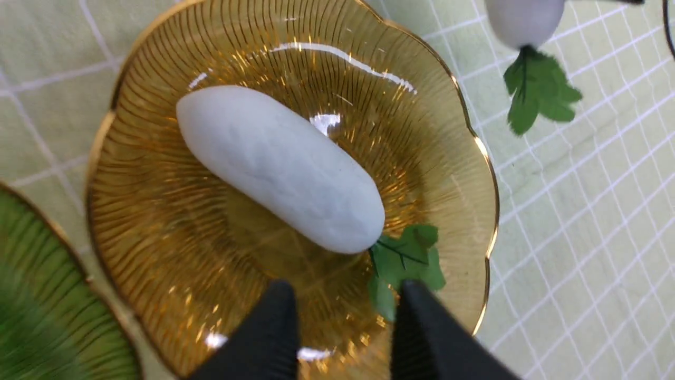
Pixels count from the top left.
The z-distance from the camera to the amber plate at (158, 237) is 9.1 inches.
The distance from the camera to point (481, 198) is 12.9 inches.
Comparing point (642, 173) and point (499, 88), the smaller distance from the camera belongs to point (499, 88).
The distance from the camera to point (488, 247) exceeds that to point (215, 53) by 3.4 inches.
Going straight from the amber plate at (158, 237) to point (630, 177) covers 19.2 inches.
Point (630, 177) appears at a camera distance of 20.1 inches.
